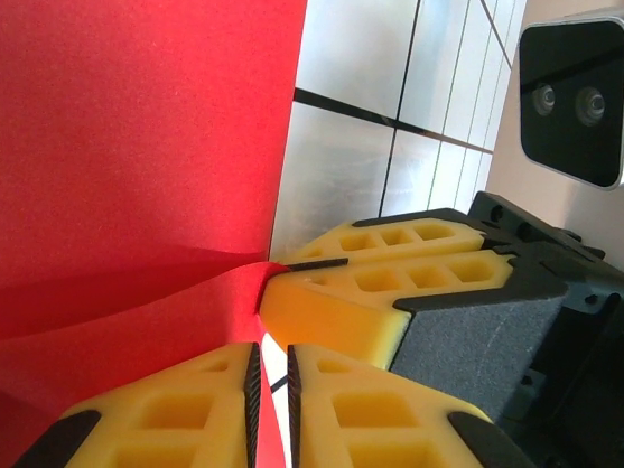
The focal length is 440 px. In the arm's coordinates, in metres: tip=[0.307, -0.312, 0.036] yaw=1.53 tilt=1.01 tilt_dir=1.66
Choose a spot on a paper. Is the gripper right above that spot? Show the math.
Paper: at (114, 99)
Spot straight below the gripper: (198, 330)
Offset right in the picture ≈ -0.012 m
Offset up in the picture ≈ 0.056 m
Picture right, in the arm's axes = (cos(yaw), sin(yaw)) = (cos(1.53), sin(1.53)) = (0.041, 0.999)
Picture up, in the arm's axes = (-sin(yaw), cos(yaw)) = (-0.999, 0.041)
Move = offset right * picture right + offset up * picture up = -0.012 * (0.041, 0.999) + 0.056 * (-0.999, 0.041) = (-0.056, -0.010) m
Goal = tip + move = (0.307, -0.312) + (-0.056, -0.010) = (0.251, -0.322) m
Length of the move = sqrt((-0.056)^2 + (-0.010)^2) = 0.057 m
Lined up (within 0.02 m)? 0.057 >= 0.02, so no
